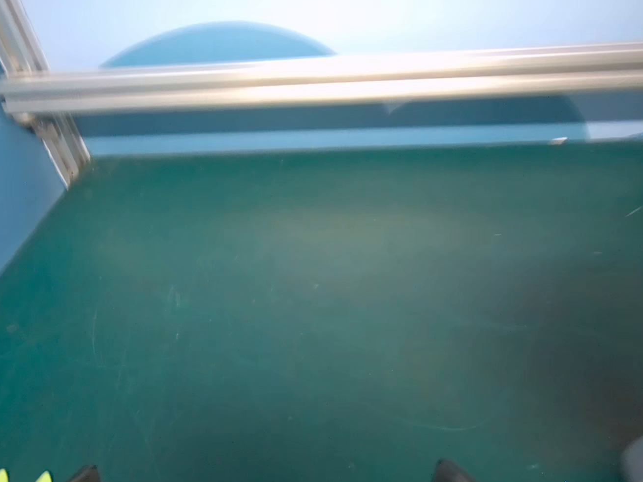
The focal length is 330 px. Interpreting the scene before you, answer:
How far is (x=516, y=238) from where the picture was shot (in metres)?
0.313

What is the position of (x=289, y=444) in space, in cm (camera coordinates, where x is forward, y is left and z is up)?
(17.6, 1.8, -10.8)

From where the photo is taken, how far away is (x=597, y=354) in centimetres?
23.7

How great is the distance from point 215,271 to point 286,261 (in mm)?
60

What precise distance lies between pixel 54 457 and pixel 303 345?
0.532ft

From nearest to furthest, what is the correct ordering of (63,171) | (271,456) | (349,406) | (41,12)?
(271,456), (349,406), (41,12), (63,171)

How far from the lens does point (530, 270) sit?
286 mm

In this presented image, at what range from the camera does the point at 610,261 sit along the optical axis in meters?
0.299

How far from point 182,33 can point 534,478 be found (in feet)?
1.422

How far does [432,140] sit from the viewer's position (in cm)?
42.9

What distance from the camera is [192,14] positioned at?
13.17 inches

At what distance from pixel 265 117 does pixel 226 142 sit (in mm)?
54

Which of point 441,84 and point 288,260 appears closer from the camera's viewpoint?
point 288,260

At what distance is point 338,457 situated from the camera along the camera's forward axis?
0.174 m

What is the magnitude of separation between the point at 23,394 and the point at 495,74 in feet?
1.533

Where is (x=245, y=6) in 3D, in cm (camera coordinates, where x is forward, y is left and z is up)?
(33.9, 7.8, 21.2)

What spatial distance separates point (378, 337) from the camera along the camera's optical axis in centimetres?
23.1

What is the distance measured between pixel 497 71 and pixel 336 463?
358mm

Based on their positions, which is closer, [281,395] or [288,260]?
[281,395]

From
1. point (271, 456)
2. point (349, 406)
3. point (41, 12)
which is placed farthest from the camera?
point (41, 12)

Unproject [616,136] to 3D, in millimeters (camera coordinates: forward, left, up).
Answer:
(443, -316, 103)

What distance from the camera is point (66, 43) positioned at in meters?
0.328

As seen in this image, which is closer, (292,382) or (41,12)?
(292,382)
